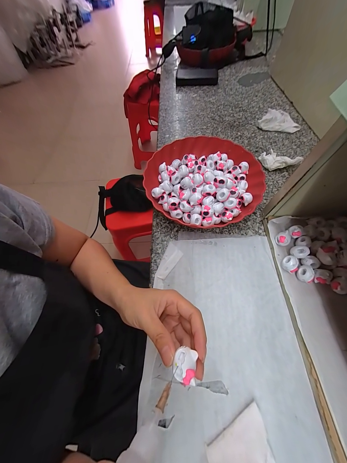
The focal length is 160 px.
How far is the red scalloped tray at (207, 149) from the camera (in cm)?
35.0
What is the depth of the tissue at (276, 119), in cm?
46.7
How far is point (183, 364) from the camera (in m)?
0.14
